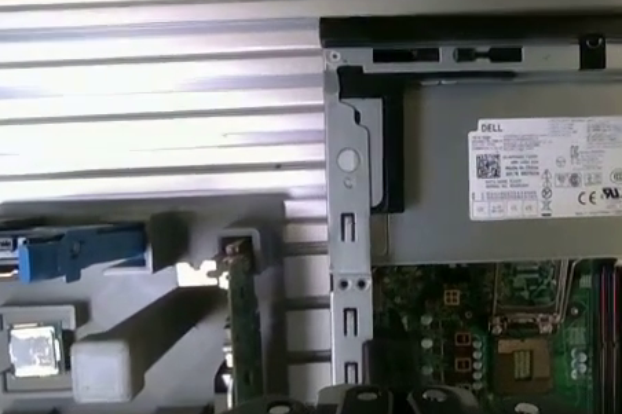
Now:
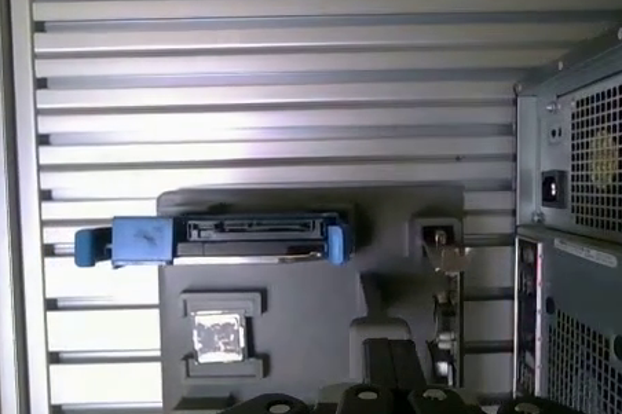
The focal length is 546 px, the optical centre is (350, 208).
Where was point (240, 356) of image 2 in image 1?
[56, 370]
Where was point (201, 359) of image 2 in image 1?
[18, 373]
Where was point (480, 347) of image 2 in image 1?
[304, 357]
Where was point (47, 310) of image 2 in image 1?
out of view
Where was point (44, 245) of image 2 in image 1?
out of view
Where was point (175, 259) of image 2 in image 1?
out of view
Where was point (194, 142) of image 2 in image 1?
[12, 155]
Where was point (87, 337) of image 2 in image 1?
out of view
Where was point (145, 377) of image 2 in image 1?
out of view
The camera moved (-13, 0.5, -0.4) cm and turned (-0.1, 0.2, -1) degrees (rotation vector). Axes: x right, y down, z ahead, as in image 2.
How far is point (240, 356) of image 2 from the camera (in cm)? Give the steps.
Same point in image 1: (56, 370)
Lens distortion: small
Without the rotation = (56, 370) rotated by (0.1, -0.2, 1) degrees = (51, 364)
Disparity in x = 51 - 240 = -189 px
Pixels from centre = 51 - 350 = -299 px
Depth = (focal length × move right - pixels from centre × move ahead) / disparity = (546 × (-13) - (-299) × (-0.4)) / (-189) = (-7098 - 119.6) / (-189) = -7217.6 / (-189) = 38.2 cm
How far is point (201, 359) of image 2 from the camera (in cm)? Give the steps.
Same point in image 1: (18, 373)
Lens distortion: small
Without the rotation = (18, 373) rotated by (0.1, -0.2, 1) degrees = (13, 366)
Disparity in x = 13 - 201 = -188 px
Pixels from centre = 13 - 350 = -337 px
Depth = (focal length × move right - pixels from centre × move ahead) / disparity = (546 × (-13) - (-337) × (-0.4)) / (-188) = (-7098 - 134.8) / (-188) = -7232.8 / (-188) = 38.5 cm
